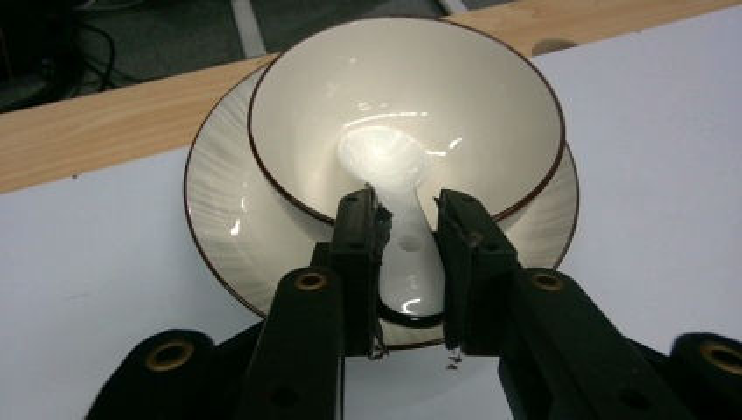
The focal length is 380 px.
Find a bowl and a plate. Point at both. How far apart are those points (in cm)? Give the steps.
Bowl: at (419, 77), depth ≈ 18.0 cm
Plate: at (256, 235), depth ≈ 17.5 cm
Difference in the image plane ≈ 10.6 cm
Depth difference = 18.0 - 17.5 = 0.5 cm
Distance = √(difference in the image plane² + depth difference²) = √(10.6² + 0.5²) = 10.6 cm
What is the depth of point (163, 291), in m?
0.174
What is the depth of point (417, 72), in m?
0.179
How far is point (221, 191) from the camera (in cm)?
17.7
